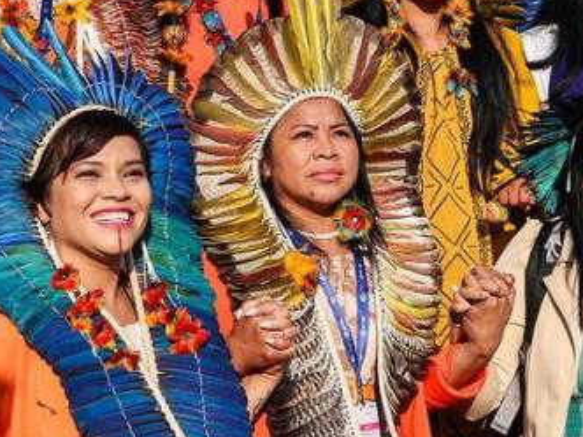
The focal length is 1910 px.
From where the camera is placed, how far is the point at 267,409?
4.64 meters

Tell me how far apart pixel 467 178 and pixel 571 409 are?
0.91 metres

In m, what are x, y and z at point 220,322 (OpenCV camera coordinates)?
(-0.18, 0.26, 4.87)

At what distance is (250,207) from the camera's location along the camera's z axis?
4.67m

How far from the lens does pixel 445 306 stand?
17.5ft

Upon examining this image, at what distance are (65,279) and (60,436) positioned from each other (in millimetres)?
342

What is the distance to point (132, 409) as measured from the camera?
4260 millimetres

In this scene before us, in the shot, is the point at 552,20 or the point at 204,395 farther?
the point at 552,20

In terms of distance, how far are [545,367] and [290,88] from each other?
0.98 meters

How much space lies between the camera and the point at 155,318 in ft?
14.4

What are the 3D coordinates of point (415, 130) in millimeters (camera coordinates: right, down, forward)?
(321, -227, 4946)

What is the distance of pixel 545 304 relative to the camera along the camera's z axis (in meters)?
4.99

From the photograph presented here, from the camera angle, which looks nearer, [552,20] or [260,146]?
[260,146]

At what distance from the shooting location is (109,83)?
4483 mm

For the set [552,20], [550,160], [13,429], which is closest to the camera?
[13,429]

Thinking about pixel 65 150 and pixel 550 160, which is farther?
pixel 550 160

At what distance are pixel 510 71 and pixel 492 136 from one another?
0.90 ft

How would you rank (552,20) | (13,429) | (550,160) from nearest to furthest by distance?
(13,429) → (550,160) → (552,20)

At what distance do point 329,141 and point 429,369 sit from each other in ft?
2.12

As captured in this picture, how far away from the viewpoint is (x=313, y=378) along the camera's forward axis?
15.0 ft

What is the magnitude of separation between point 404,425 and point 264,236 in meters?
0.59

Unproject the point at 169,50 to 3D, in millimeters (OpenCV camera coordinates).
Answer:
(-367, -507, 5772)

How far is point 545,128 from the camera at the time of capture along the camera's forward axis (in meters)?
5.11
